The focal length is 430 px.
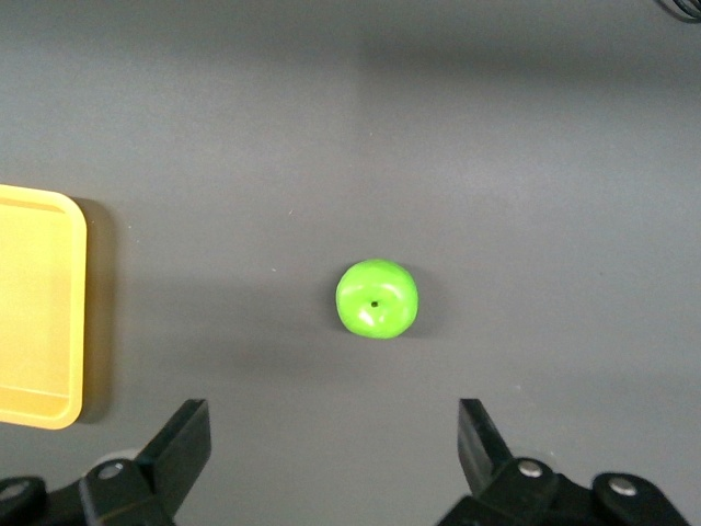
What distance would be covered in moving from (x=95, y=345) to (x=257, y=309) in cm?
19.7

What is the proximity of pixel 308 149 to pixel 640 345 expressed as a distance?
40.0 centimetres

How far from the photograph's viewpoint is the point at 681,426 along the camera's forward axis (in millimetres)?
448

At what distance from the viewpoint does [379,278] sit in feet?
1.238

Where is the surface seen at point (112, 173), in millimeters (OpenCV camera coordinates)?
(-258, -97, 450)

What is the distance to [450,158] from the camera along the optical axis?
16.70 inches

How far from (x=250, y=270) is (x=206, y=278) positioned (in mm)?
50

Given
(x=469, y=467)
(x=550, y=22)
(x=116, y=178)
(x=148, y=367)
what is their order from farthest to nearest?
(x=148, y=367), (x=116, y=178), (x=550, y=22), (x=469, y=467)

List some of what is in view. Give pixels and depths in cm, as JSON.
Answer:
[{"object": "tray", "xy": [66, 329], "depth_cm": 47.6}, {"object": "apple", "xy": [376, 298], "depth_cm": 37.7}]

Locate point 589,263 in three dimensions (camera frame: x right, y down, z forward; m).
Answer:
(0.241, -0.001, 0.430)

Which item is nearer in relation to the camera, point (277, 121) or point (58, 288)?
point (277, 121)

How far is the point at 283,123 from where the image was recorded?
1.412 feet

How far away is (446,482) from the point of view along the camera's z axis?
47.7 centimetres

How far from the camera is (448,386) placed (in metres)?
0.460

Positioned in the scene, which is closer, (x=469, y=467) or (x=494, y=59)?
(x=469, y=467)

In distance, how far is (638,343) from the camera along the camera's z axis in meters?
0.438

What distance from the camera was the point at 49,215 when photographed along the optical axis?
0.457 m

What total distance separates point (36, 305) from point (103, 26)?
310 millimetres
